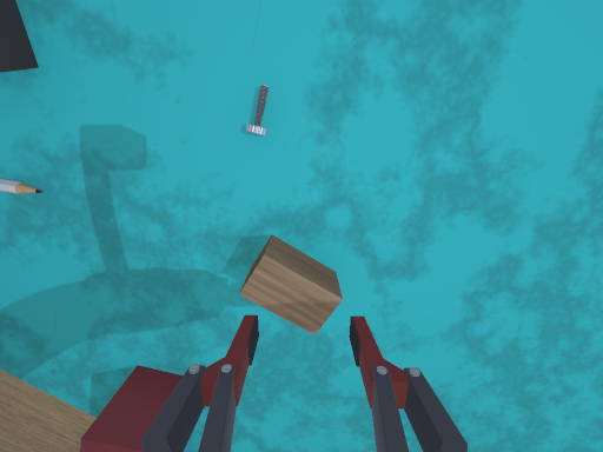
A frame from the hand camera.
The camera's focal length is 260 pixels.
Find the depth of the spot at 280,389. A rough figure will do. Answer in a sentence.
The image puts the spot at 280,389 at a depth of 10 in.
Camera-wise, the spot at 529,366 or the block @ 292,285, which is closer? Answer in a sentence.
Between the spot at 529,366 and the block @ 292,285, the one that comes first in depth is the block @ 292,285.
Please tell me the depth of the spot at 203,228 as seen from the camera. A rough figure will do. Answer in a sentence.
The spot at 203,228 appears at a camera distance of 8 in.
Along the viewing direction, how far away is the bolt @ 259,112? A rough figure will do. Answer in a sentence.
Seen from the camera, the bolt @ 259,112 lies at a depth of 7 in.
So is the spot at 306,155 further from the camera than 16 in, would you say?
No.
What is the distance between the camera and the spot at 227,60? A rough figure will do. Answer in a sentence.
Seen from the camera, the spot at 227,60 lies at a depth of 7 in.
